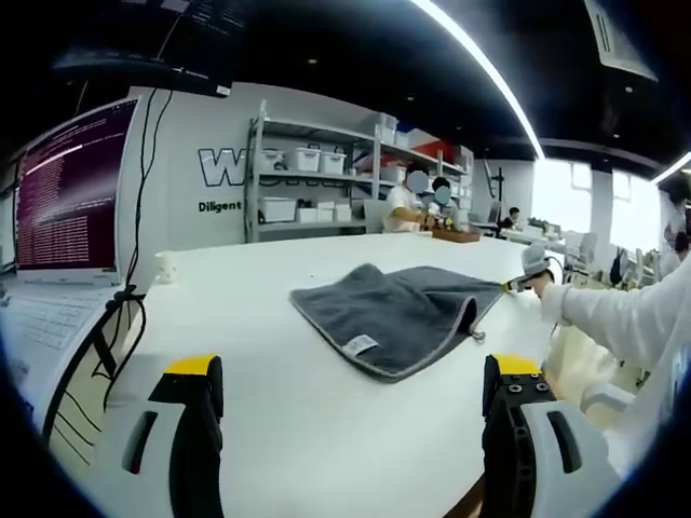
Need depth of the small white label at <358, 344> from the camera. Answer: 33.8 centimetres
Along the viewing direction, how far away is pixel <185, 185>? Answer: 200.2 centimetres
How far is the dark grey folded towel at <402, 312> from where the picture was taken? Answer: 43.9 centimetres
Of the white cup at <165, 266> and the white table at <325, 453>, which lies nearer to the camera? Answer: the white table
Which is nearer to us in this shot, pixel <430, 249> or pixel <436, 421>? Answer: pixel <436, 421>
